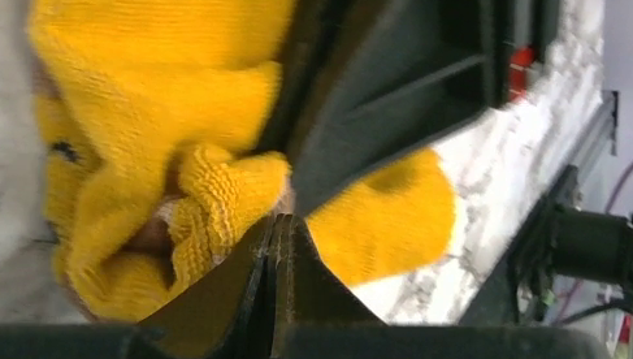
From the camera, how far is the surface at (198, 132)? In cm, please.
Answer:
13.8cm.
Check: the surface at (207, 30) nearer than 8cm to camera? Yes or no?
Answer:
No.
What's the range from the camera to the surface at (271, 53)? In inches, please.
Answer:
6.6in.
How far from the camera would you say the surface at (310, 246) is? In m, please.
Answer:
0.118m.
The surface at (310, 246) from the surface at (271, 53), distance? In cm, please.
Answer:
7.3cm.
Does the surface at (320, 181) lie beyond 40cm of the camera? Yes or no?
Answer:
No.
